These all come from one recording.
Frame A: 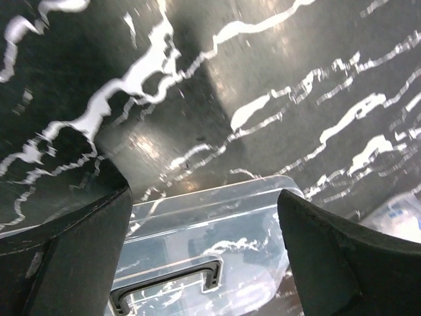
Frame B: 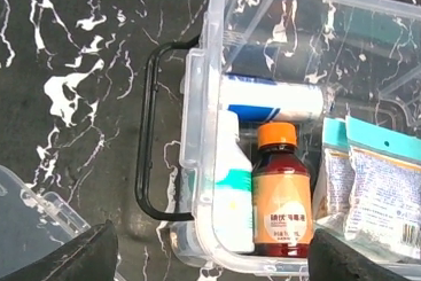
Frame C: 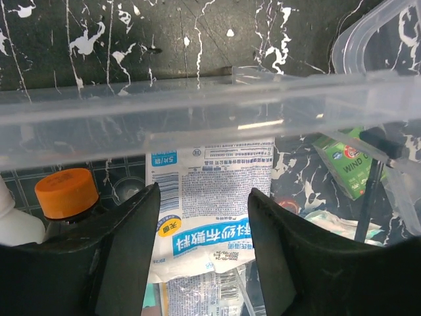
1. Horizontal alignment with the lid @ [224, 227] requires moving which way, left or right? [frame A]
Right
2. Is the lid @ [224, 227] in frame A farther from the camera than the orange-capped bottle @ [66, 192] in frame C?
Yep
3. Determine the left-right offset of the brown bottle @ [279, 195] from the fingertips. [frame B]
45 mm to the right
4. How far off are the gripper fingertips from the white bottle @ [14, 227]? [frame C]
Around 103 mm
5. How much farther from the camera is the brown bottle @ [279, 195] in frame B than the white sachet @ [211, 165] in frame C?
149 mm
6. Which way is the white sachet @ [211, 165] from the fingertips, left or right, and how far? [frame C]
5 mm to the right
